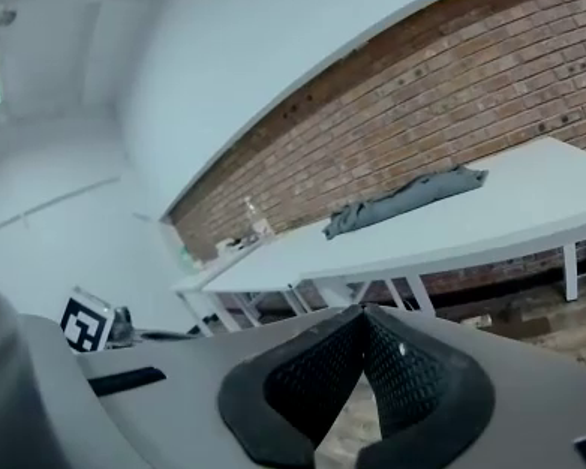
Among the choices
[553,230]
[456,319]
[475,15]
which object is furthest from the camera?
[456,319]

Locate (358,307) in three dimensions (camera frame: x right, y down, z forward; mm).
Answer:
(29, 35, 103)

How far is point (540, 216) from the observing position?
0.22 m

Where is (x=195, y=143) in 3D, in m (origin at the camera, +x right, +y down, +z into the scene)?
(-0.741, -0.636, 1.609)

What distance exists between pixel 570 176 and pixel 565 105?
0.58 metres

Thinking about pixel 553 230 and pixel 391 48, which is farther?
pixel 391 48

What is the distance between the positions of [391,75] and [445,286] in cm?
111.8

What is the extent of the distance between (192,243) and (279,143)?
6.383 ft

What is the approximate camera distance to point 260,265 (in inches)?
41.26

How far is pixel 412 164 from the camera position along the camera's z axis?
34.31 inches

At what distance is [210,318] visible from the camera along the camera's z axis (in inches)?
120.69

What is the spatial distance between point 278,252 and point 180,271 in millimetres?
2353

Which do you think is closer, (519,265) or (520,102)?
(520,102)

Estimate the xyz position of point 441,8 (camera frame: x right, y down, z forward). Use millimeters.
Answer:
(511, -885, 484)

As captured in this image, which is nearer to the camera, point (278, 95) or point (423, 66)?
point (423, 66)

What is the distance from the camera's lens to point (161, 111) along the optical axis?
70.15 inches

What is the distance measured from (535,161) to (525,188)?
0.19 m

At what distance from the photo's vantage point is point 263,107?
1.09m

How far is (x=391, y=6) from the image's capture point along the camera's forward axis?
20.38 inches

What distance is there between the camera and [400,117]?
2.661ft

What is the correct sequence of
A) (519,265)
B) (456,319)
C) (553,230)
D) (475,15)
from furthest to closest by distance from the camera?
(456,319) > (519,265) > (475,15) > (553,230)

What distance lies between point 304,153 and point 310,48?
549 mm

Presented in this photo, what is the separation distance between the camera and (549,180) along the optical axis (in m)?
0.26
